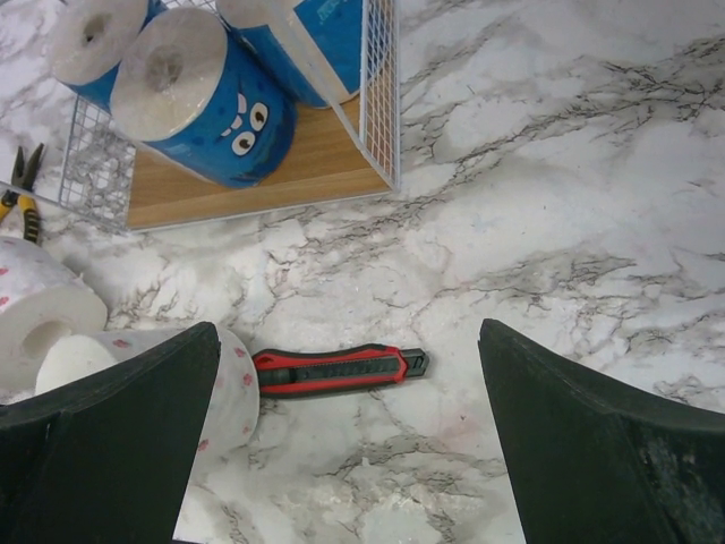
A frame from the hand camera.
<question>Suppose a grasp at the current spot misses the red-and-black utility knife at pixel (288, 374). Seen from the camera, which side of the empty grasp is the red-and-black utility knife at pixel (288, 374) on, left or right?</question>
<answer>left</answer>
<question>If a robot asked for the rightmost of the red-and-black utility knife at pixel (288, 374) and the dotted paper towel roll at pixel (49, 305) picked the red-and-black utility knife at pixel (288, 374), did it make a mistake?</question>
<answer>no</answer>
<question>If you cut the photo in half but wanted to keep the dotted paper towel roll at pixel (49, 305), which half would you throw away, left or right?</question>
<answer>right</answer>
